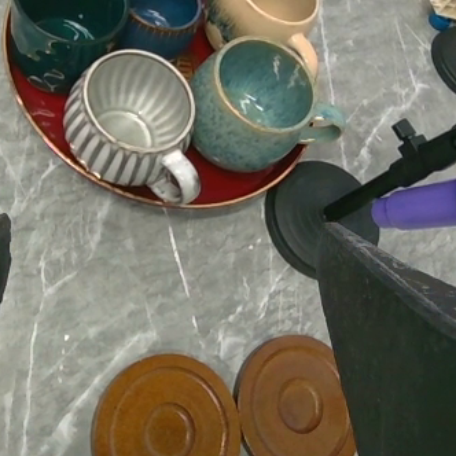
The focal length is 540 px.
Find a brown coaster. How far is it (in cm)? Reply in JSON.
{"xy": [165, 433], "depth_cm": 38.1}
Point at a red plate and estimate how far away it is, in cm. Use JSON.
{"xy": [223, 188], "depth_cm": 47.2}
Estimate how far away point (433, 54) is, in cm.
65.8
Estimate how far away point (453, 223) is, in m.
0.363
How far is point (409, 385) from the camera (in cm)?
8.6
